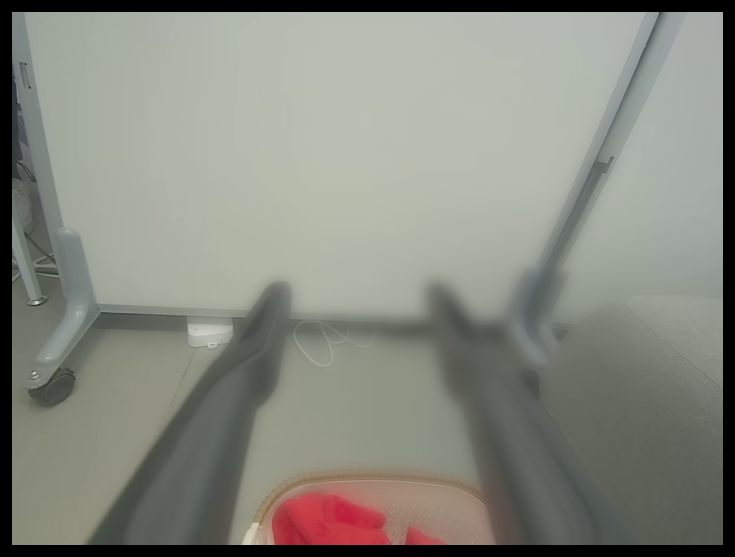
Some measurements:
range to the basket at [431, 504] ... 46 centimeters
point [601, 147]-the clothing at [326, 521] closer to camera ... The clothing at [326, 521]
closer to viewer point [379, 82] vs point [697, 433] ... Point [697, 433]
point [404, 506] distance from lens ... 46 centimeters
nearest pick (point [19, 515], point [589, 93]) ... Point [19, 515]
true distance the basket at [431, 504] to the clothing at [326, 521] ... 15 centimeters
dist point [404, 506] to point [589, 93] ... 75 centimeters
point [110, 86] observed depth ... 53 centimeters
